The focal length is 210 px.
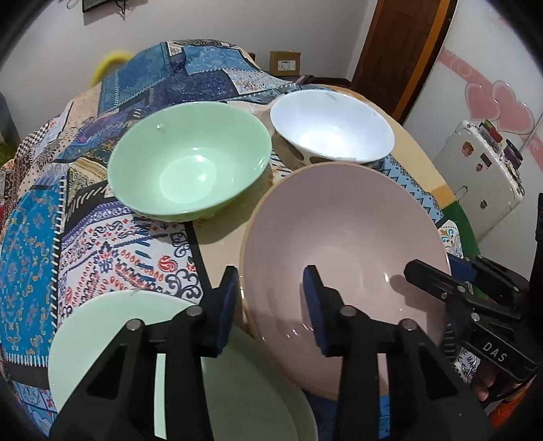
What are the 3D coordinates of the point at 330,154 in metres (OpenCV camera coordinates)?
(0.069, -0.076, 0.232)

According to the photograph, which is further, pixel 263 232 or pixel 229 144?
pixel 229 144

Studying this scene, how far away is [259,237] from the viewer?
113 mm

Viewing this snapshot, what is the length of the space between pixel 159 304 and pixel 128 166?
0.127 metres

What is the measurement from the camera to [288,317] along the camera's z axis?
0.372 ft

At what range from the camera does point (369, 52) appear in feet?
4.426

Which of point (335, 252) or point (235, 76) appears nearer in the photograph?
point (335, 252)

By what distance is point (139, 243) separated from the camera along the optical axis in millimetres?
142

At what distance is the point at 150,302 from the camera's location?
0.101 meters

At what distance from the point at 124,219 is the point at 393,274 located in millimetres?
239

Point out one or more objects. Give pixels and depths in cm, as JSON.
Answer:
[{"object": "pink bowl", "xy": [343, 244], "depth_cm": 16.2}]

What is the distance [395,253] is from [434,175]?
0.166 metres

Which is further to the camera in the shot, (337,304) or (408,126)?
(408,126)

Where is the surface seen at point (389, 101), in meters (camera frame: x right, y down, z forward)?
(1.062, -1.068, 1.457)

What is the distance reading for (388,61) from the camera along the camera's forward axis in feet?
4.047

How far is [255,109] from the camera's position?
24.2 cm

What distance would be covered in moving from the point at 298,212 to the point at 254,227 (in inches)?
1.60

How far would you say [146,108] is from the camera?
285mm
